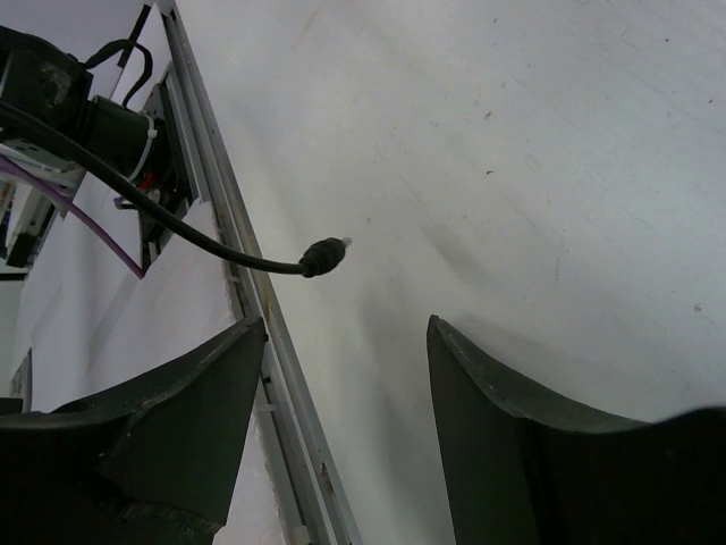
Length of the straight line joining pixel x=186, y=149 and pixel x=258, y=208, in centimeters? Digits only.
16.6
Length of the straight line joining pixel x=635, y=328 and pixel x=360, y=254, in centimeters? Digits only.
11.3
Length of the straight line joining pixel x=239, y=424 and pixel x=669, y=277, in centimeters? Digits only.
12.0
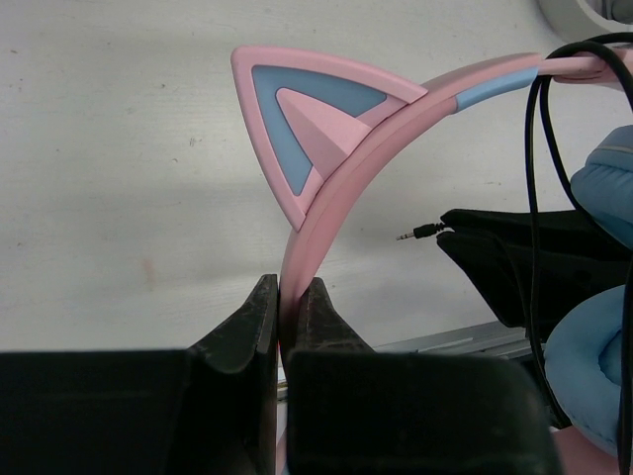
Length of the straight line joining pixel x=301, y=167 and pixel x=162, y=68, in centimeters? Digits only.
23.6
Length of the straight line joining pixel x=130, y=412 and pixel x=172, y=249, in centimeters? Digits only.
29.5
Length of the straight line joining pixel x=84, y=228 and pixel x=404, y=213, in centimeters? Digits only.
27.6
